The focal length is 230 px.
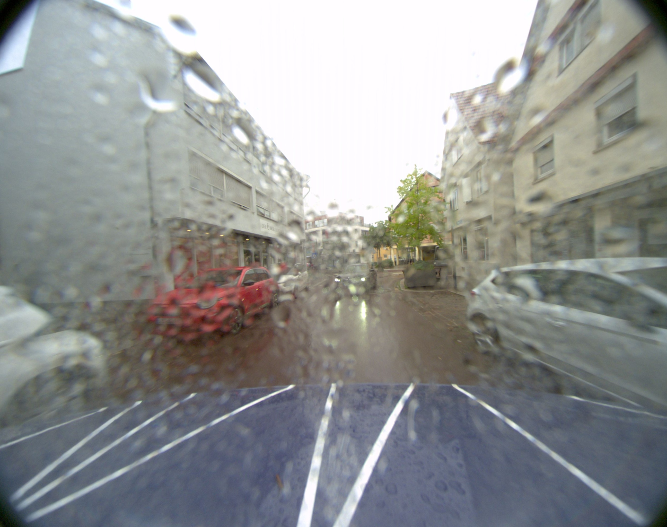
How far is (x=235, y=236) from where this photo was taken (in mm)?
12341

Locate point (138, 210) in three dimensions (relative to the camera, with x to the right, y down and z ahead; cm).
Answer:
(-688, -194, 821)

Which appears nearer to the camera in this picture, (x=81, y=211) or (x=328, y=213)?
(x=81, y=211)

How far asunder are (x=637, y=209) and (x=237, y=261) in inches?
601

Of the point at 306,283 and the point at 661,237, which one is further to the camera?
the point at 306,283

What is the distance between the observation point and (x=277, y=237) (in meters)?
15.8

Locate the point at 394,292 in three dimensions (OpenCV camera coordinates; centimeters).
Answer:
(320, 140, 1255)

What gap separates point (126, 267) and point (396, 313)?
9567mm

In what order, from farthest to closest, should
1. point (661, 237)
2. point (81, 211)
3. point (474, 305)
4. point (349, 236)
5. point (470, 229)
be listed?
point (349, 236) > point (470, 229) > point (81, 211) > point (661, 237) > point (474, 305)

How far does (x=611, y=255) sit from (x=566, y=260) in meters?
2.74

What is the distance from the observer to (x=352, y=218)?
58.6m

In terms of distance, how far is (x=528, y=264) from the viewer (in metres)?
9.43

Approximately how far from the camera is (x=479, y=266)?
13147 millimetres

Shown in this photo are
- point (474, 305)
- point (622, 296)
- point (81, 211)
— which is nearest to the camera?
point (622, 296)

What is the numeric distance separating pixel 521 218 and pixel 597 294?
8702 millimetres

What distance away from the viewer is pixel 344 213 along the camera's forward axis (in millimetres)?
56170

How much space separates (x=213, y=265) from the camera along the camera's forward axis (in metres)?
10.8

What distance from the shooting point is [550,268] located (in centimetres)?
856

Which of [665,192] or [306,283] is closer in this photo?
[665,192]

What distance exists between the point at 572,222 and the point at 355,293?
865 cm

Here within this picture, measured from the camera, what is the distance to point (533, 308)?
3.46 m

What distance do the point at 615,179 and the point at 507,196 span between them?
522 cm

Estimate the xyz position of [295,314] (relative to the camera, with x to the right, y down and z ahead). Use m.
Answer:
(-1.32, 1.62, 7.76)
